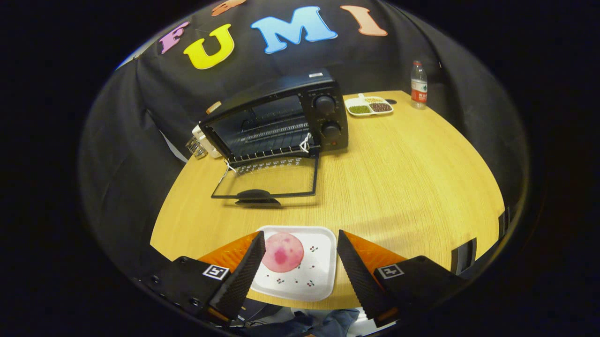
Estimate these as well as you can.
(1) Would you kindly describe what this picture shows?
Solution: A fisheye view shows a gripper over a wooden table with a round pink item on a white tray, an open black toaster oven, a divided dish and a bottle, with colourful letters on a dark backdrop.
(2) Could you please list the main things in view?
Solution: Toaster oven, white tray, round pink item, divided dish, bottle, table, colourful letters, gripper jaws
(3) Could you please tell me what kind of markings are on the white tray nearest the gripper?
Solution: Small dark printed marks
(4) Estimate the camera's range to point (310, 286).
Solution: 17.5 centimetres
